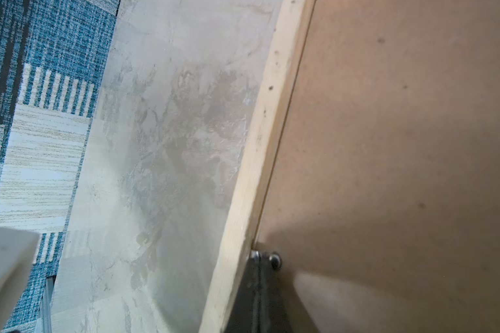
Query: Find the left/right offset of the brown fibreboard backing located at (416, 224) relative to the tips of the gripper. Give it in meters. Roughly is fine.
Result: right by 0.05 meters
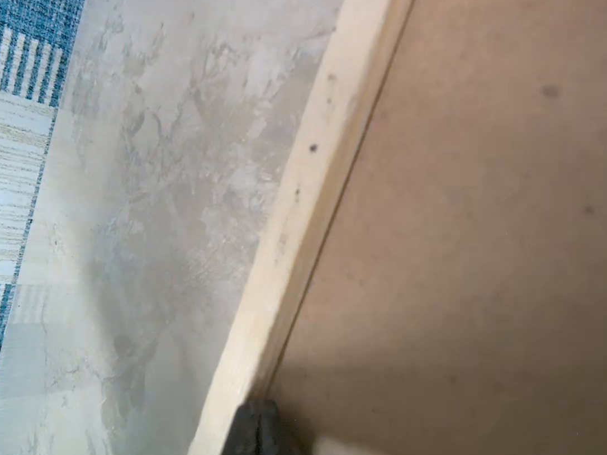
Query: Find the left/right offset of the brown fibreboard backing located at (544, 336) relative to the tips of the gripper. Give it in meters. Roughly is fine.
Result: right by 0.05 meters
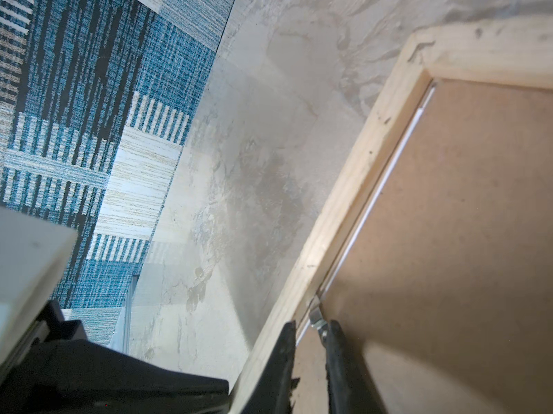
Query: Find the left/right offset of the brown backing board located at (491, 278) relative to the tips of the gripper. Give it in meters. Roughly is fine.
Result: right by 0.05 meters
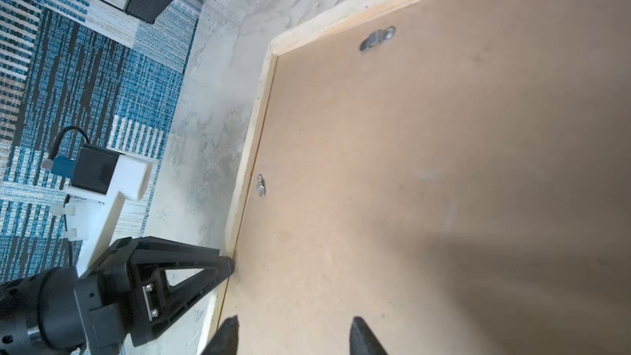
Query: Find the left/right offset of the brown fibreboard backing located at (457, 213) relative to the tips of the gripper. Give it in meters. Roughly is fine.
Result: right by 0.08 meters
